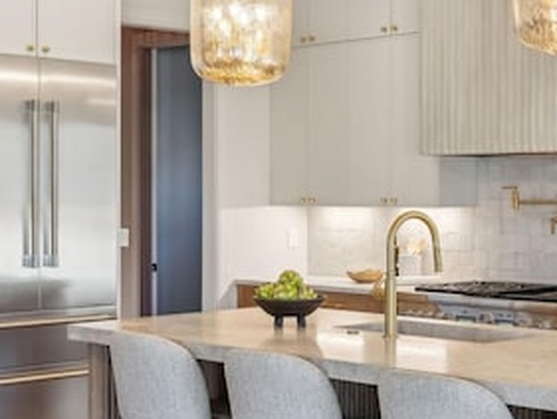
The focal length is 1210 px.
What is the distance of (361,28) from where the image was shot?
6.94 m

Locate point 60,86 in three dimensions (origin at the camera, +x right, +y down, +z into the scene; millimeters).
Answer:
(-1048, -593, 5947)

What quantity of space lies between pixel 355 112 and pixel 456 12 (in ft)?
3.16

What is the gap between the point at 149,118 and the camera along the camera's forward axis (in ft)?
26.4

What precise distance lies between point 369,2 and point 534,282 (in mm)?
1847

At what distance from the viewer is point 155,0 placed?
270 inches

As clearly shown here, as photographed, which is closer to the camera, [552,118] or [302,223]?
[552,118]

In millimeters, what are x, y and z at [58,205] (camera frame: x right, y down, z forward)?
(-1052, -19, 5914)

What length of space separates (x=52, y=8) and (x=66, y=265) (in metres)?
1.23

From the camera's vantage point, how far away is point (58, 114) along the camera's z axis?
5939mm

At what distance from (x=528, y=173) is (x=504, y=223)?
31 centimetres

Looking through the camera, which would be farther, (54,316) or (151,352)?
(54,316)

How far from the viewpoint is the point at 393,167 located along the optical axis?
6.78m

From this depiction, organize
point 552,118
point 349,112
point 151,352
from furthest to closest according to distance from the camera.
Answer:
point 349,112
point 552,118
point 151,352

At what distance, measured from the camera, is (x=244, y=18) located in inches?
165

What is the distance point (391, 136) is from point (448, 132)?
50cm

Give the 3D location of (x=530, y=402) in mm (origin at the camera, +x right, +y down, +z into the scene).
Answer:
(643, 492, 3066)

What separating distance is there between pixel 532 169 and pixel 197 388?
3.10 meters

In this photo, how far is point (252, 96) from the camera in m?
7.45

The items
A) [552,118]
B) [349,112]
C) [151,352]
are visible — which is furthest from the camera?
[349,112]

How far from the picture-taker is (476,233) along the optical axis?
22.1 feet

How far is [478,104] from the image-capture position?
244 inches

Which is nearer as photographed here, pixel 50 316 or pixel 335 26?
pixel 50 316
